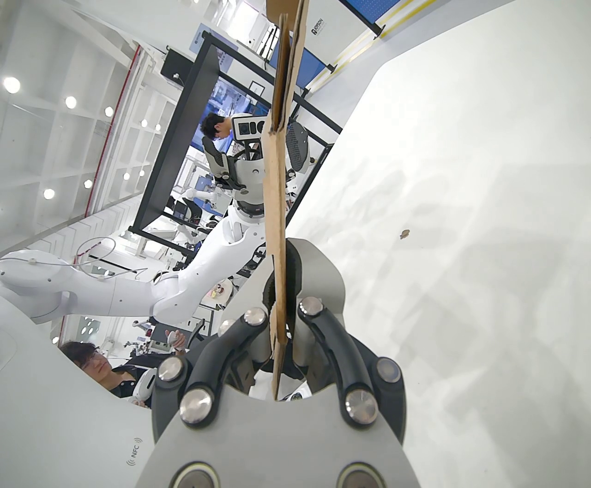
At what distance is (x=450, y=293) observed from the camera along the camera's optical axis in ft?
0.69

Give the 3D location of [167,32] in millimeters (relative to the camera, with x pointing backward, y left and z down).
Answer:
(-2634, 1543, -2674)

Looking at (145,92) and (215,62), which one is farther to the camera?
(145,92)

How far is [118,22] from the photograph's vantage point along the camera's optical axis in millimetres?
2469

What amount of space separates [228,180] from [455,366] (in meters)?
0.31

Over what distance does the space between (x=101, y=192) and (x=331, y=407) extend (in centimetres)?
584.9

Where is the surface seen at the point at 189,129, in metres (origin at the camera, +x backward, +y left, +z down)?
(-0.927, 0.421, -0.478)

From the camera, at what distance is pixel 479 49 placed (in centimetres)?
27.2

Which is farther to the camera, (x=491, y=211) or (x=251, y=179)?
(x=251, y=179)

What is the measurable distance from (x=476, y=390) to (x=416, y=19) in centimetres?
214.5

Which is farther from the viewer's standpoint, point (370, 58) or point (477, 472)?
point (370, 58)

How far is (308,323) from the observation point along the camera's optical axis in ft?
0.26

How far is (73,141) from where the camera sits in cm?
361.5

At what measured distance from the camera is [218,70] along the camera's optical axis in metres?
0.93

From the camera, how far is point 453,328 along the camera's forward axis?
19.5 centimetres

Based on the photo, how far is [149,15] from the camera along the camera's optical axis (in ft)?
8.26

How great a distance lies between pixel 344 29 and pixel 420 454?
2.95 metres
